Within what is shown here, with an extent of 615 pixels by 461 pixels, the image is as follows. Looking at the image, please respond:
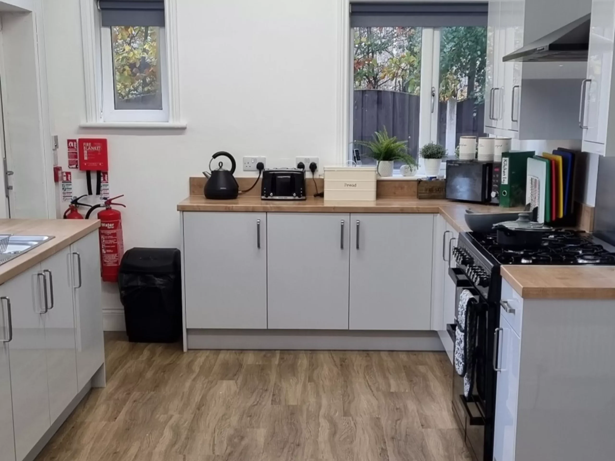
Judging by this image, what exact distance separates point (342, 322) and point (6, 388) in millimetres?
2014

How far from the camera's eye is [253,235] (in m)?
3.74

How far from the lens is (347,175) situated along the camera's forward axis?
12.8 ft

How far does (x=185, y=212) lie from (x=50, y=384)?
1.35m

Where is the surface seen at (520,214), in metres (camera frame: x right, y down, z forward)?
(0.94, -0.07, 2.88)

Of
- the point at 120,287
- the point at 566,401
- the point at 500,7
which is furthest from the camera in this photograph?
the point at 120,287

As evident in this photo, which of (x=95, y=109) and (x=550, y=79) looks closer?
(x=550, y=79)

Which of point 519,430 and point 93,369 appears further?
point 93,369

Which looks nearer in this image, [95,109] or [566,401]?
[566,401]

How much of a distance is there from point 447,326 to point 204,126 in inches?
80.0

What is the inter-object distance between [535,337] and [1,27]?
331 cm

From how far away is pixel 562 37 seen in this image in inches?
94.5

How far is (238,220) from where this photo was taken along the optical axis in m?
3.73

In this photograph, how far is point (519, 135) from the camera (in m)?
3.02

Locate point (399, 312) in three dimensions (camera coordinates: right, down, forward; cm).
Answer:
(54, 48, 382)

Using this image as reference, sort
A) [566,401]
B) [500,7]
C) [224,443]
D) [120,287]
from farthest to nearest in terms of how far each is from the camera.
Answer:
[120,287] → [500,7] → [224,443] → [566,401]

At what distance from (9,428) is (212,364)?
5.01ft

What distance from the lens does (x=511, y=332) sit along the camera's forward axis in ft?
7.06

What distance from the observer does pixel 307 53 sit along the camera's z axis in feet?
13.2

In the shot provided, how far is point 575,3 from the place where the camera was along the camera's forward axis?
2.94m

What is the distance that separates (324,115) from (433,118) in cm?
74

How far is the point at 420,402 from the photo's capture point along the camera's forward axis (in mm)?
3225

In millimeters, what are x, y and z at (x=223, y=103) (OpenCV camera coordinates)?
(-526, -796, 4090)
